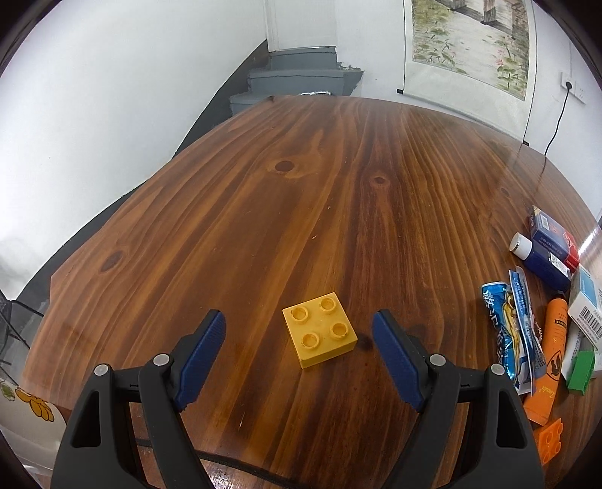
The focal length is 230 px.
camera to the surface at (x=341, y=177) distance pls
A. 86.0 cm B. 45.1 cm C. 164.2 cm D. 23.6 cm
D
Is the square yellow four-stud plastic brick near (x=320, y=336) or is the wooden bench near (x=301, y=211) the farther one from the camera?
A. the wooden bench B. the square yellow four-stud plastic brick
A
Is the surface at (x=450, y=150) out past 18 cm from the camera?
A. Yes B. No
A
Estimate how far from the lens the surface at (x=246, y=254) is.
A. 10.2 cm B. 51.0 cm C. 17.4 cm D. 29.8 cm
C
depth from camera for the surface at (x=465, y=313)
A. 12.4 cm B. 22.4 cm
A
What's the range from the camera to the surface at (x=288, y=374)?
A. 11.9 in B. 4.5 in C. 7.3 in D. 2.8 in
B
